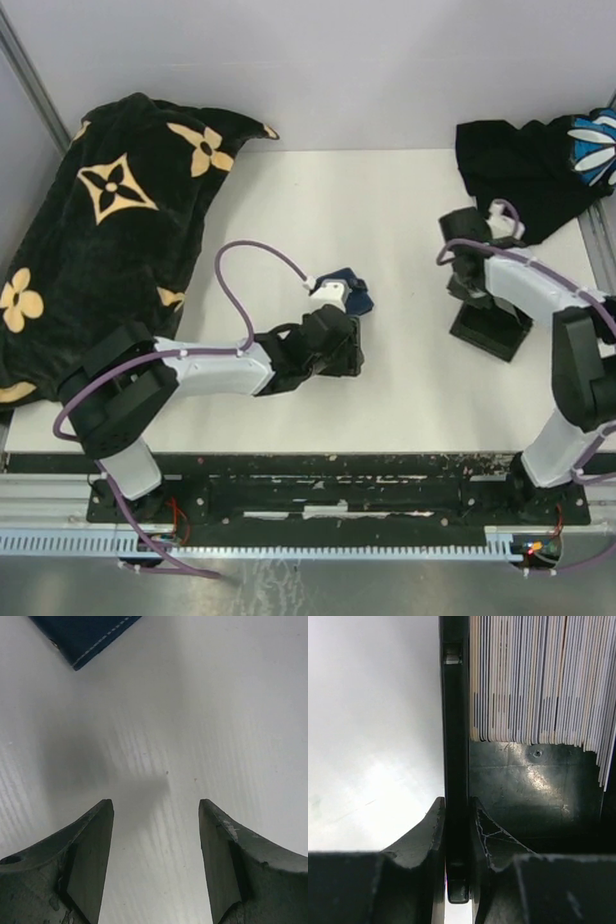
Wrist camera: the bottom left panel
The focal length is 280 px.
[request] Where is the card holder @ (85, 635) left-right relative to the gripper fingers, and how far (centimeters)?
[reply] Left by 3.3 cm
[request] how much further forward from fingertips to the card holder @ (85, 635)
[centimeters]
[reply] Roughly 5.5 cm
